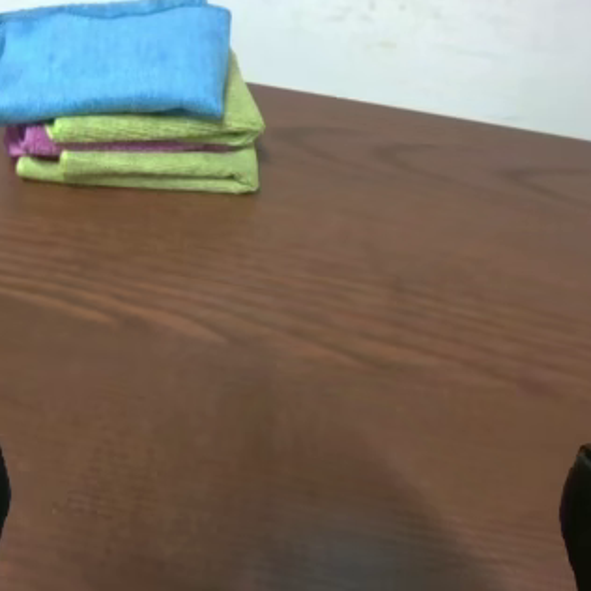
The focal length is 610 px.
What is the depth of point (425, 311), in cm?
37.0
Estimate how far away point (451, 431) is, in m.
0.301
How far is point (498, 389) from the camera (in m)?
0.326
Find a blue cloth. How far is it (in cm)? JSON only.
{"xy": [120, 57], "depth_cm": 40.8}
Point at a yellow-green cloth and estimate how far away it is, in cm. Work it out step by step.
Location: (178, 171)
Endpoints: (17, 169), (257, 169)
Size in the image = 257 - 17 = 240 px
Actual size ≈ 16.3 cm
Depth = focal length · actual size / size in the image = 610 · 16.3 / 240 = 41.4 cm
